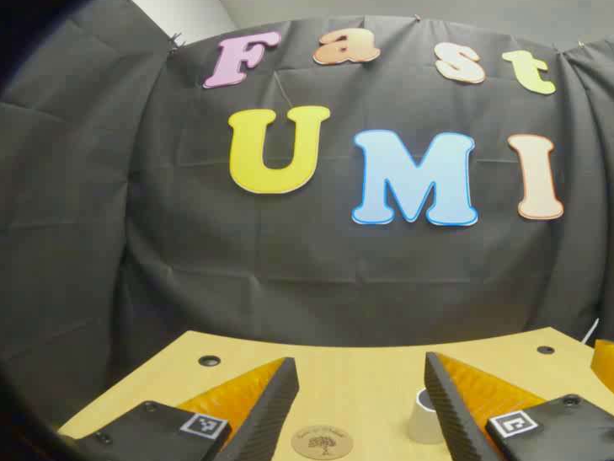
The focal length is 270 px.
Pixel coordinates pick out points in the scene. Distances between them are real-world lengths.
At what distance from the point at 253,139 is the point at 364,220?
1.756 ft

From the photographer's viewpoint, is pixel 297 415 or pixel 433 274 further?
pixel 433 274

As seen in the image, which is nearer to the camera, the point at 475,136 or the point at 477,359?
the point at 477,359

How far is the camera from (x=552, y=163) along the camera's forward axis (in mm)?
664

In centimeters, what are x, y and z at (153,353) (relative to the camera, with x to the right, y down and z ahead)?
(-72.5, 59.8, 95.2)

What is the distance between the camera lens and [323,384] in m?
0.496

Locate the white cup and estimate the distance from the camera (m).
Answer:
(424,417), 0.277 m

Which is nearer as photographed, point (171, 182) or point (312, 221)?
point (312, 221)

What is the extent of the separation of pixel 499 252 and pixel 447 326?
34.3 centimetres

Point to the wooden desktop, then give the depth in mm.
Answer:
[362, 381], 503 mm

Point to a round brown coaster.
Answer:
[323,442]

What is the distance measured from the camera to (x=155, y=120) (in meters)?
1.075

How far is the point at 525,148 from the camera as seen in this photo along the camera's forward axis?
0.696 metres

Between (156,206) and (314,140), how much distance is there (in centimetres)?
70.5

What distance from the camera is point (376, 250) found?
83.5cm

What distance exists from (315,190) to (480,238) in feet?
1.916

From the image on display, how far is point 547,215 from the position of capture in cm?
67.2

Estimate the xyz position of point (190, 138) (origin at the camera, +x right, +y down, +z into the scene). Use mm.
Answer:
(-513, -433, 1019)

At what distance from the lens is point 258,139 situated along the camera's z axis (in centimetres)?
95.1

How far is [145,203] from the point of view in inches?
39.78
